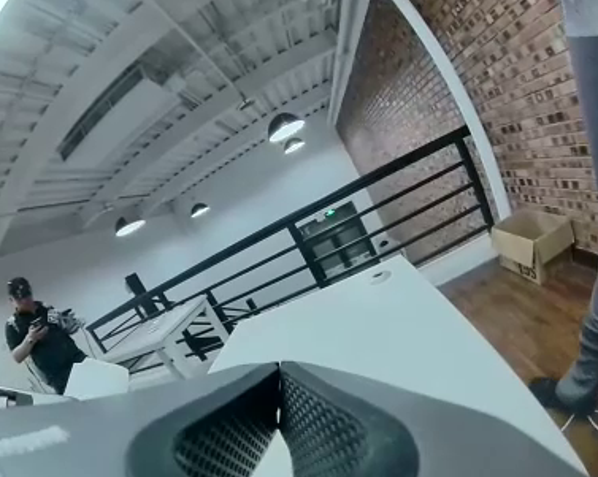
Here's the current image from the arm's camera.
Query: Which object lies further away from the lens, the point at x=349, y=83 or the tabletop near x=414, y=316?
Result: point at x=349, y=83
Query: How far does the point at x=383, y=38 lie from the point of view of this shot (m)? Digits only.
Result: 1.69
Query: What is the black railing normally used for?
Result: It is normally used to keep people from falling over an edge.
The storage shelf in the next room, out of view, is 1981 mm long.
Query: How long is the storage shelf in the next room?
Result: The storage shelf is 1981 mm long.
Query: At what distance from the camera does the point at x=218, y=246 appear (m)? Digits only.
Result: 4.51
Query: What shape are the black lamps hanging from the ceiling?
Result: The hanging lamps are dome-shaped.
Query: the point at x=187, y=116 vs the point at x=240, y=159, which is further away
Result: point at x=240, y=159
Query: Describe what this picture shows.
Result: A tilted wide-angle view of an indoor space shows gripper fingers in front of a white table, with a black railing, hanging lamps, a patterned brick-like wall, a cardboard box on the floor and a person in a cap at the left.
